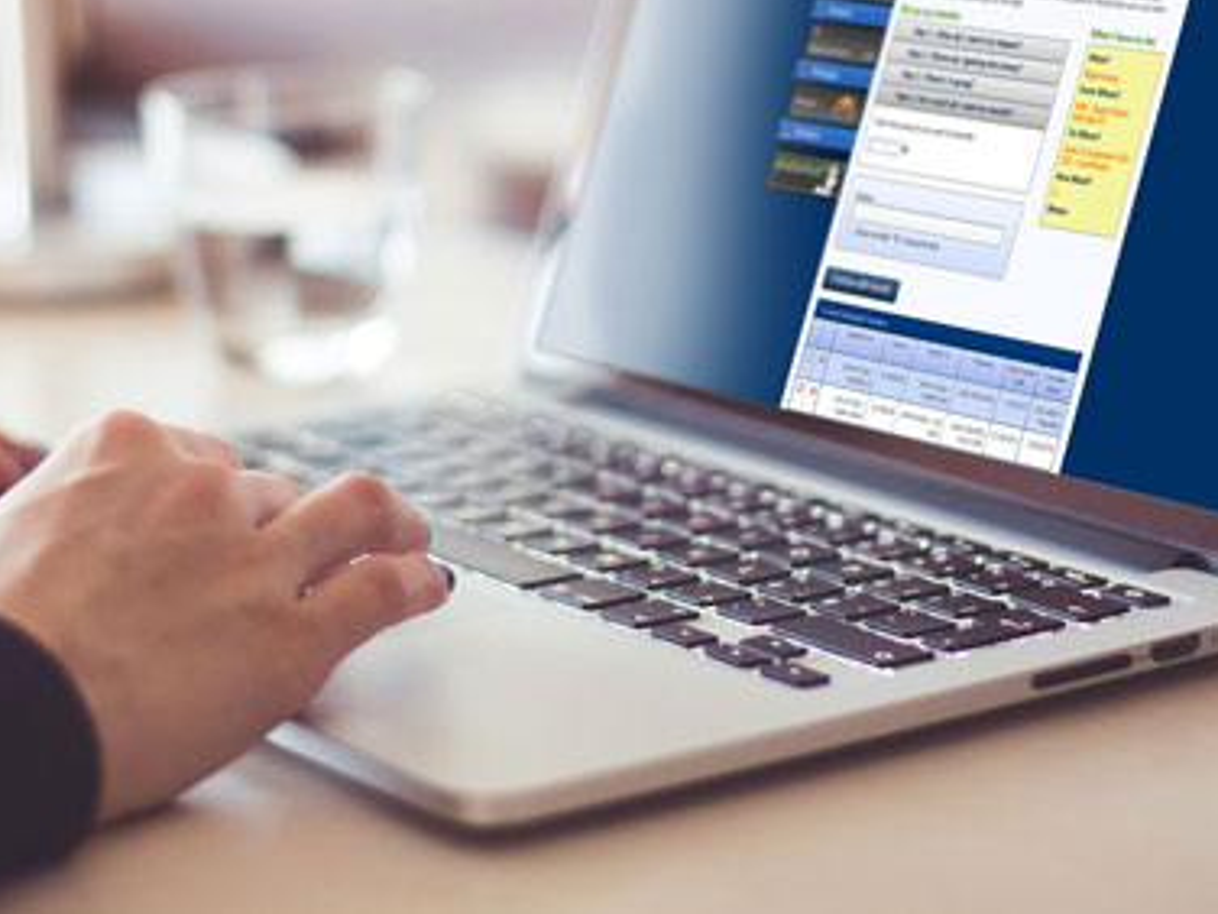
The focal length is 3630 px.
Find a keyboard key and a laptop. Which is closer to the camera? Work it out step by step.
Keyboard key: at (853, 643), depth ~ 73.5 cm
Laptop: at (950, 234), depth ~ 83.5 cm
Depths: 73.5 < 83.5
Closer to the camera: keyboard key
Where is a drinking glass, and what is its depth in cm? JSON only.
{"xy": [293, 205], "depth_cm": 103.0}
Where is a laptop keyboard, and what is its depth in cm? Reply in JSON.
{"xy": [691, 546], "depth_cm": 79.6}
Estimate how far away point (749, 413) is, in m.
0.868
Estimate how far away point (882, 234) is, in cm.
85.0
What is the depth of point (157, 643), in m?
0.707
